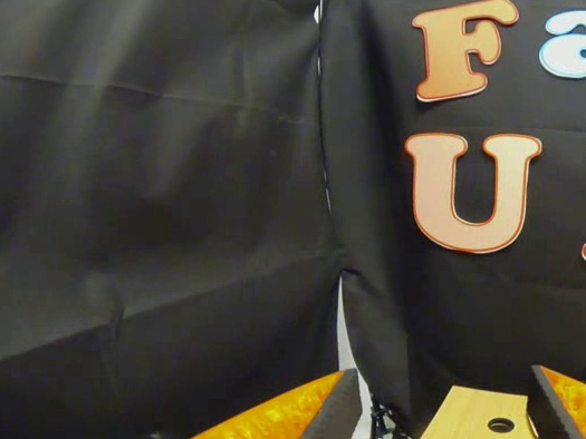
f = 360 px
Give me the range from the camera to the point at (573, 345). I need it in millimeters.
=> That's 575 millimeters.
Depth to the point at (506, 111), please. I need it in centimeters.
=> About 65.9 centimeters.
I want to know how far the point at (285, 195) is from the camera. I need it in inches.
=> It's 33.8 inches away.
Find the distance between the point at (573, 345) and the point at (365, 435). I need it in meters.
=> Just about 0.924 meters.
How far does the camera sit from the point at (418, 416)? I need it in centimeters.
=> 100.1 centimeters or so.
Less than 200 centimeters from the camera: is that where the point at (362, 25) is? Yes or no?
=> Yes
